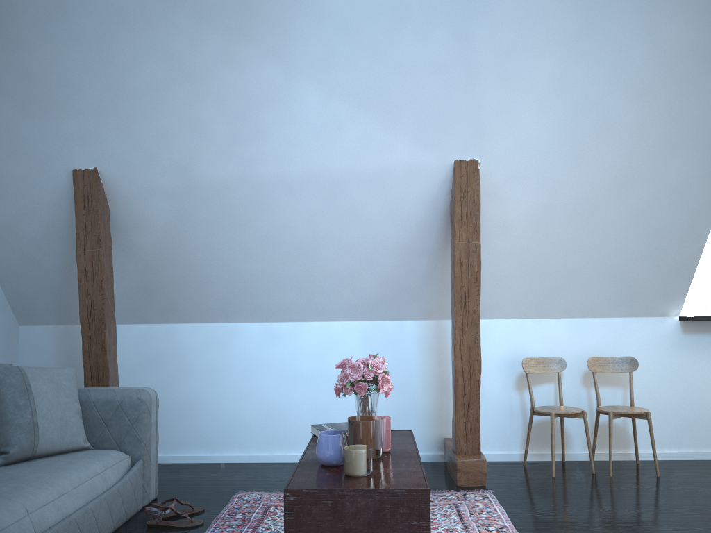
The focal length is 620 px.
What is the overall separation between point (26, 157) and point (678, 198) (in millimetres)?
3823

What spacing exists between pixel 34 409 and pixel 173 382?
4.61 ft

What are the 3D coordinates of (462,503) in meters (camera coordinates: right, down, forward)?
(0.56, 1.23, 3.19)

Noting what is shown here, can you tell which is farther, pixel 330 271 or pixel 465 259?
pixel 330 271

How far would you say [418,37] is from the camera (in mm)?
3126

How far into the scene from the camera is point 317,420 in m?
4.21

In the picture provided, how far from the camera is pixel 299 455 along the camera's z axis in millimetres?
4188

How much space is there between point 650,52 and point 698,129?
1.85ft

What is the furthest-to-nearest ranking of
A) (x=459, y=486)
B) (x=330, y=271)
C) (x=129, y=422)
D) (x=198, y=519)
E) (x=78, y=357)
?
1. (x=78, y=357)
2. (x=330, y=271)
3. (x=459, y=486)
4. (x=129, y=422)
5. (x=198, y=519)

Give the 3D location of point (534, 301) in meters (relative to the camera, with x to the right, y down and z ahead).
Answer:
(1.20, 0.24, 4.13)

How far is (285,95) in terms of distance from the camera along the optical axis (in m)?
3.31

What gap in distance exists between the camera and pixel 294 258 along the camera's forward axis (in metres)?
3.95

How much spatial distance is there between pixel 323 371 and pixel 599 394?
5.98 ft

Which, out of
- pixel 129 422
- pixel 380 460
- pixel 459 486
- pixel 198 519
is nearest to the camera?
pixel 380 460

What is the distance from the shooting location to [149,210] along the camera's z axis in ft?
12.3

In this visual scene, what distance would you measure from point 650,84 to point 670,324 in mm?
1745

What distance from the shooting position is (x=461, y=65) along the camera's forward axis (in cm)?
320

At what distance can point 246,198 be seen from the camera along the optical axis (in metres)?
3.69

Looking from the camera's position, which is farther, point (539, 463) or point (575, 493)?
point (539, 463)

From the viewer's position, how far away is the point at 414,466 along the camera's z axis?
6.66 ft

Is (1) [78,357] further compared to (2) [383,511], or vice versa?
(1) [78,357]

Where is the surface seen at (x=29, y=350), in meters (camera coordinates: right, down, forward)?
(-2.29, 0.59, 4.32)

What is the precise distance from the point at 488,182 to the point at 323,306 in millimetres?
1383
